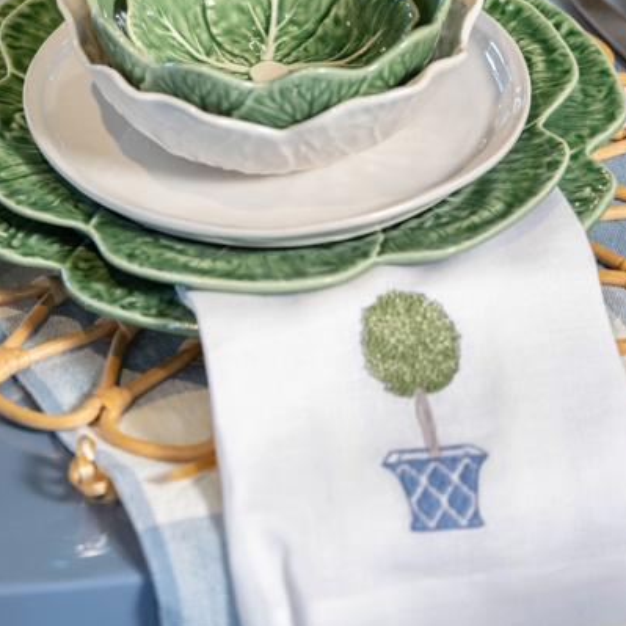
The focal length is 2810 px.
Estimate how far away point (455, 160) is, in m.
1.213
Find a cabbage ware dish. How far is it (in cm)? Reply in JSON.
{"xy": [262, 138], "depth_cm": 117.2}
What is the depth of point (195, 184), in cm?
121.3
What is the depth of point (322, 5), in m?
1.288
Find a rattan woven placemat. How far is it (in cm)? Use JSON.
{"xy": [102, 328], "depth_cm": 120.5}
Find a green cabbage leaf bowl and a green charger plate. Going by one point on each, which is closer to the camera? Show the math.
Green cabbage leaf bowl: pixel (272, 2), depth ~ 129.4 cm
Green charger plate: pixel (152, 262), depth ~ 116.8 cm
Compare the depths: 116.8 < 129.4
Closer: green charger plate
